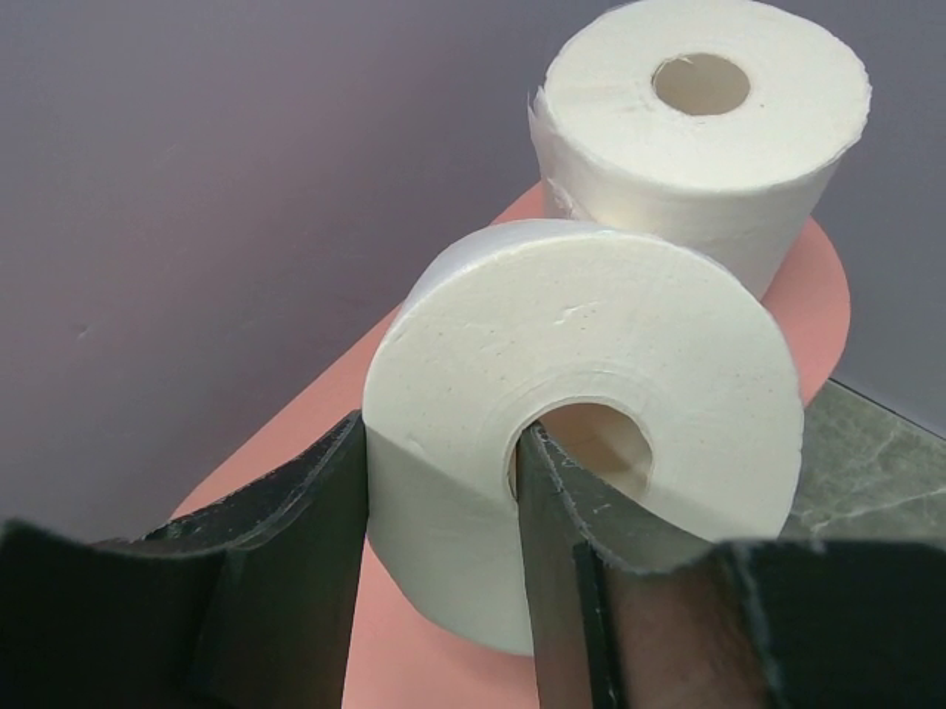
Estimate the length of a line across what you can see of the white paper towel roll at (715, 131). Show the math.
True size: about 10.7 cm
Opposite edges: (550, 68), (830, 176)
Size in the image = sqrt((830 - 550)^2 + (176 - 68)^2) = 300 px
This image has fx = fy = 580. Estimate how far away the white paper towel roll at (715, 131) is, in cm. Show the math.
Depth = focal length * true size / size in the image = 580 * 10.7 / 300 = 20.7 cm
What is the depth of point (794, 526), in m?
0.566
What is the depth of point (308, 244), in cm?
32.0
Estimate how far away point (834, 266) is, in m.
0.282
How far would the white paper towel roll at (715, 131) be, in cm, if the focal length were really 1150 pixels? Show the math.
Depth = focal length * true size / size in the image = 1150 * 10.7 / 300 = 41.0 cm
